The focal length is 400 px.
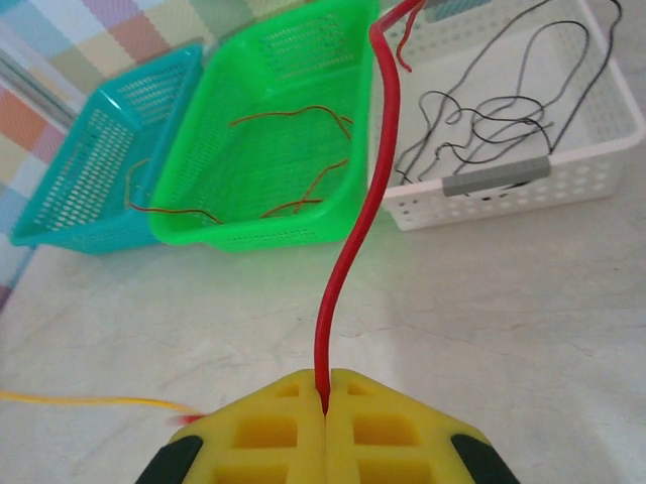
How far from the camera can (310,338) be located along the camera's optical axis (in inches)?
15.86

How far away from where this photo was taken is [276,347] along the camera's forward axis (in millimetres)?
414

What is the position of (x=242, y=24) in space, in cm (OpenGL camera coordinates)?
(-12.4, 35.8, -64.4)

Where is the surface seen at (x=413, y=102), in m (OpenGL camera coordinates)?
(0.122, 0.181, -0.506)

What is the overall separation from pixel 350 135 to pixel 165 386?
38.1cm

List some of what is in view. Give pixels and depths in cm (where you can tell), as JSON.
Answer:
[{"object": "teal basket", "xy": [81, 193], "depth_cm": 66.2}, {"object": "white basket", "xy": [564, 171], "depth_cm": 30.8}, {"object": "dark cables", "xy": [485, 126]}, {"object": "green basket", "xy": [253, 238]}, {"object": "yellow cable", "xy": [91, 401]}, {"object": "orange cable", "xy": [300, 111]}]

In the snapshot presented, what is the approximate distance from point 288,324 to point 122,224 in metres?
0.239

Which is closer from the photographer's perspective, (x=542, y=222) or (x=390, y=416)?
(x=390, y=416)

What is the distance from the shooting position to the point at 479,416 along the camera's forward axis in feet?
1.005

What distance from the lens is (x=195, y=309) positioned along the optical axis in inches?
19.29

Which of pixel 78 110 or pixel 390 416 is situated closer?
pixel 390 416

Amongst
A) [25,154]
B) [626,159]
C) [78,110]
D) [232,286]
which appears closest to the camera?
[626,159]

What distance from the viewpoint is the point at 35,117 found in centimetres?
82.3

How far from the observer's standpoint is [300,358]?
0.396 metres

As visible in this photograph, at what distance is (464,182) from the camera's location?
32.0cm

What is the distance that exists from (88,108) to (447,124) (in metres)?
0.619

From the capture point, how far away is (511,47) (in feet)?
1.580

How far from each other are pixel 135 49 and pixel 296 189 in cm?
45.8
